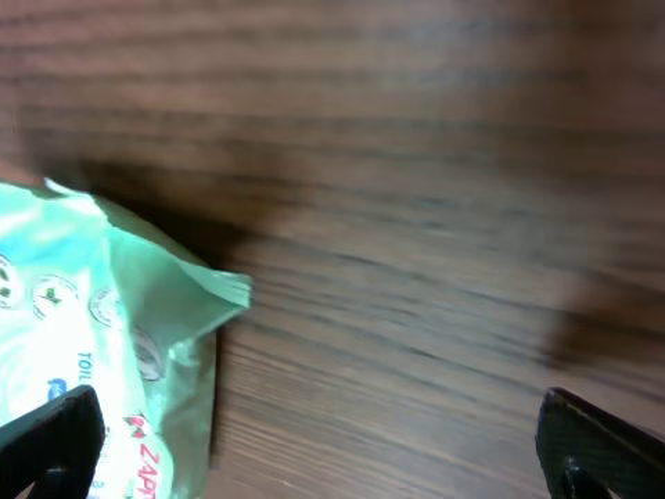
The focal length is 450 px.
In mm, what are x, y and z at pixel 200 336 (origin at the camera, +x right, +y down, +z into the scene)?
(-35, 23, 119)

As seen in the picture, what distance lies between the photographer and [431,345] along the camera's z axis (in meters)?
0.117

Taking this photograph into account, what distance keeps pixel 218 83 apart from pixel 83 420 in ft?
0.250

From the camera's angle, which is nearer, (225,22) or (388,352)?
(225,22)

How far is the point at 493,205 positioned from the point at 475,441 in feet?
0.238

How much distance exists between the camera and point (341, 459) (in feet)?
0.501

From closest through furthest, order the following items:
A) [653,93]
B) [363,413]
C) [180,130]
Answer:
1. [653,93]
2. [180,130]
3. [363,413]

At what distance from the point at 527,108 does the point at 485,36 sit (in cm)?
1.5

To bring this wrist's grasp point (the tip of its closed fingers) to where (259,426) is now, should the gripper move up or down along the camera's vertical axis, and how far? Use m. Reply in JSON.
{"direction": "down", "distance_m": 0.028}

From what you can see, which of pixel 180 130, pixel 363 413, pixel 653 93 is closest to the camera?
pixel 653 93

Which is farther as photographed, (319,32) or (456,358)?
(456,358)

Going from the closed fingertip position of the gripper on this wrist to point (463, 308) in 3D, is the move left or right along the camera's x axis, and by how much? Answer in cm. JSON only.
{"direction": "right", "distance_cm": 3.5}

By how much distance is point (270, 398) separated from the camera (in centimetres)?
14.8

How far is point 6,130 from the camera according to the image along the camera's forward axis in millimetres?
127

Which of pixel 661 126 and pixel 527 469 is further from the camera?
pixel 527 469

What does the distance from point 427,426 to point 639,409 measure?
2.08 inches

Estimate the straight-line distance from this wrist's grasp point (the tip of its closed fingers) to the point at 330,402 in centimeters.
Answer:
4.7

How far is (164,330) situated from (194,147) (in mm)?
46

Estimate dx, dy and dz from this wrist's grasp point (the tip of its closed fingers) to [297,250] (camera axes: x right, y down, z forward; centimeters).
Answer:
(-0.6, -3.4, 2.1)

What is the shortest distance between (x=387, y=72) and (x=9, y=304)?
0.115 m

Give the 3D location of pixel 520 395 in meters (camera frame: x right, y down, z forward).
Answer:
(0.048, 0.037, 0.116)

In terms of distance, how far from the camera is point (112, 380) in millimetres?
118

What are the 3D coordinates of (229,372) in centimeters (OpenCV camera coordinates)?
(-3.4, 4.1, 14.9)

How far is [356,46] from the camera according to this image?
87 mm

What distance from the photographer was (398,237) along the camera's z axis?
4.13 inches

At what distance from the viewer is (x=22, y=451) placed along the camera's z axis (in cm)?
6.9

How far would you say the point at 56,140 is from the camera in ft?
0.404
